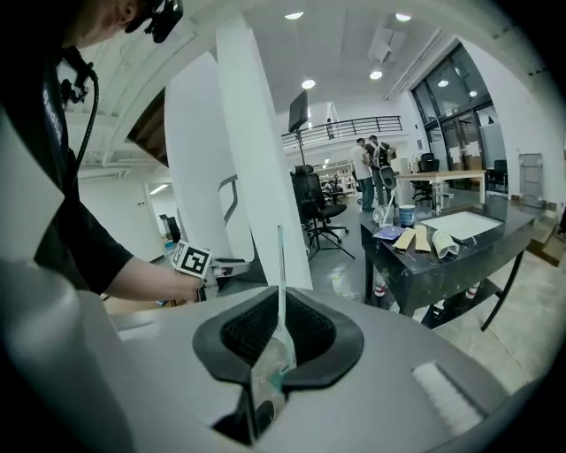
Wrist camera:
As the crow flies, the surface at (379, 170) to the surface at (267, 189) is 2.52 meters.
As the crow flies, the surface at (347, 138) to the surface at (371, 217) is 4.53 meters.
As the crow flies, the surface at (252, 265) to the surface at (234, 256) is 0.22 meters.
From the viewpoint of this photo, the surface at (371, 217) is 2.44 meters away.
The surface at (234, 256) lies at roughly 1.27 meters from the camera.
